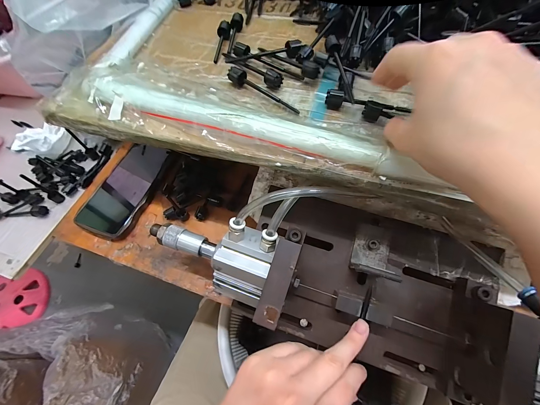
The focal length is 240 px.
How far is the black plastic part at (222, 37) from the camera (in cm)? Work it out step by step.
Opposite edges: (224, 19), (216, 63)
True span ≈ 5.3 cm
Apparent span = √((224 − 216)² + (63 − 19)²) = 45 px
Depth = focal length × true span / apparent span = 240 × 5.3 / 45 = 28.3 cm
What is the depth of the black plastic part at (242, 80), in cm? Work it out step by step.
Opposite edges: (232, 66), (297, 114)
True span ≈ 8.2 cm
Apparent span = √((297 − 232)² + (114 − 66)²) = 81 px
Depth = focal length × true span / apparent span = 240 × 8.2 / 81 = 24.3 cm
